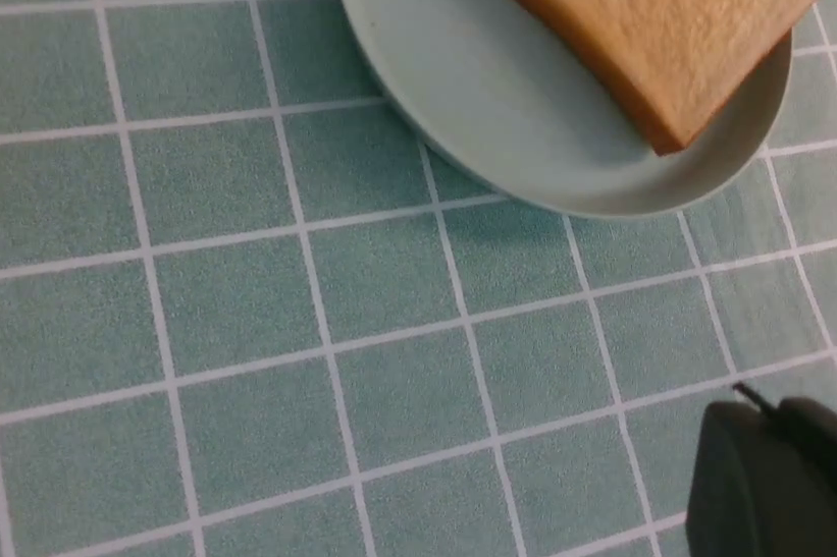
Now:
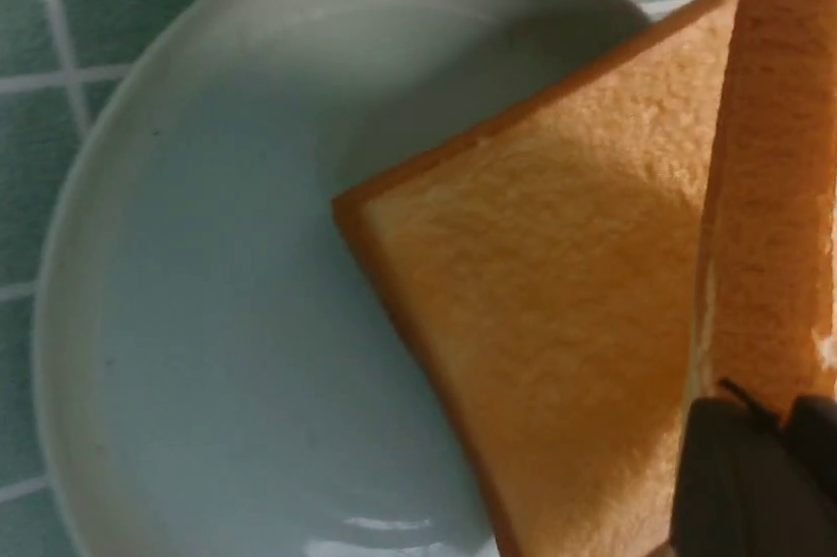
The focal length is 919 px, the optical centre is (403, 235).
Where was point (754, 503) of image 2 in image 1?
on the gripper
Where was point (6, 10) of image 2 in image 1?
out of view
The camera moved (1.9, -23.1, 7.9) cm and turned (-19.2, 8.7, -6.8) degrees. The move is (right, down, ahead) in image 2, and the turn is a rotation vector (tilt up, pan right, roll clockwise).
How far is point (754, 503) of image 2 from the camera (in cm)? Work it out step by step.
Match in image 1: it moves with the camera, so can't triangulate
Depth ≈ 9.2 cm
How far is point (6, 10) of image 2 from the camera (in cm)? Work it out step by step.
Match in image 1: out of view, so can't triangulate
Depth ≈ 16.3 cm
